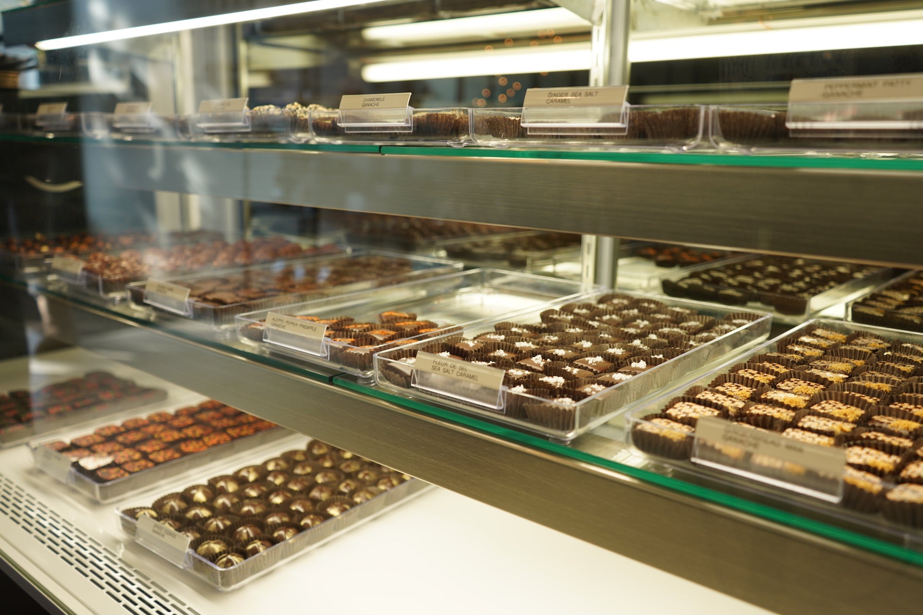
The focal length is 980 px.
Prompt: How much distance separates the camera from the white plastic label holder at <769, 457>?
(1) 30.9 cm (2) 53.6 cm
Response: 2

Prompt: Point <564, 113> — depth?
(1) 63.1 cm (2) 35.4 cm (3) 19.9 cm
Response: 1

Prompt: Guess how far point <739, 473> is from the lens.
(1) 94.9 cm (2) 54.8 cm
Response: 2

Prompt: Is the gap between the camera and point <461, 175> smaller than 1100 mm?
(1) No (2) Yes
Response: 2

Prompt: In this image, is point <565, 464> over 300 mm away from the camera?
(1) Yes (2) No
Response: 1

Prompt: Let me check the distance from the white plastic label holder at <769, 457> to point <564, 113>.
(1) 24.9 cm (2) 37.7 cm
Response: 1

